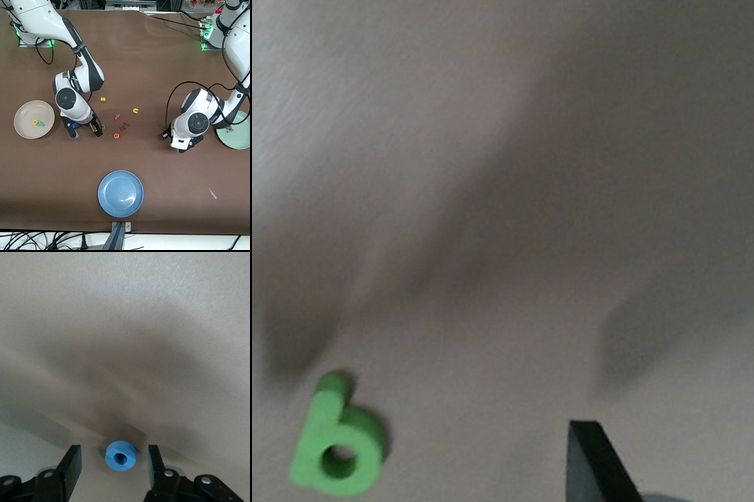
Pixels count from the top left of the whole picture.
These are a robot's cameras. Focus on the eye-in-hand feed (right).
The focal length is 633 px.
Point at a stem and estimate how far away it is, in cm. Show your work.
Position in the image: (337, 442)
Edges: (304, 423), (388, 450)
Size in the image = sqrt((388 - 304)^2 + (450 - 423)^2) = 88 px
True size ≈ 2.5 cm
Distance from the camera = focal length * true size / size in the image = 633 * 2.5 / 88 = 18.0 cm
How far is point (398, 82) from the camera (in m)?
0.15
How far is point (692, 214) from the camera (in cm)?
16.1
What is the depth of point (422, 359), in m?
0.17
